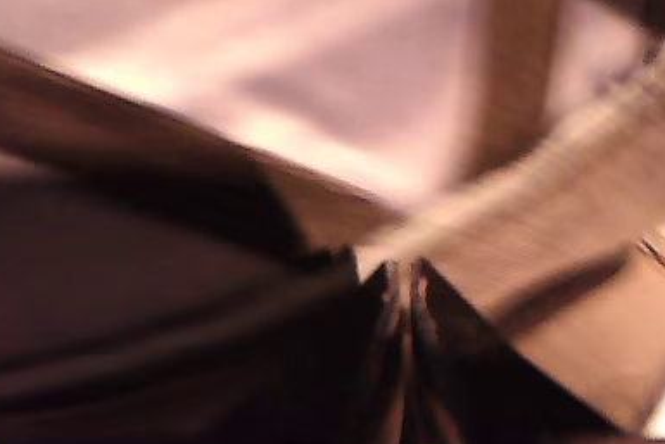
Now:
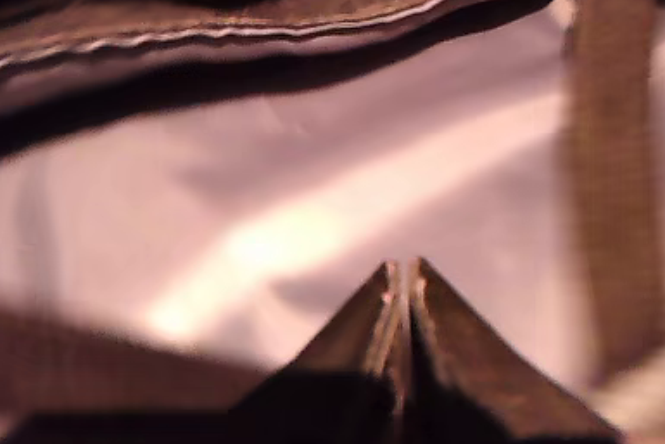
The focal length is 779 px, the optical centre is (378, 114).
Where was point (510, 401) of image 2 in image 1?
on the gripper
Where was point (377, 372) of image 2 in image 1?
on the gripper
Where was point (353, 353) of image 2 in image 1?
on the gripper
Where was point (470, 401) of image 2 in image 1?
on the gripper
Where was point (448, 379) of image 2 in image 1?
on the gripper
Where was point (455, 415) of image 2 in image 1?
on the gripper
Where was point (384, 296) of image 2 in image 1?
on the gripper
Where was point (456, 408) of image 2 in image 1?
on the gripper
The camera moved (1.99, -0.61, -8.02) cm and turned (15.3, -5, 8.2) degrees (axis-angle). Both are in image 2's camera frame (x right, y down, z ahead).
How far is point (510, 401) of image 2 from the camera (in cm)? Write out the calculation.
In image 1: it moves with the camera, so can't triangulate
Depth by eye ≈ 8.5 cm
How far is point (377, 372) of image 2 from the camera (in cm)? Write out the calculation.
In image 1: it moves with the camera, so can't triangulate
Depth by eye ≈ 9.8 cm
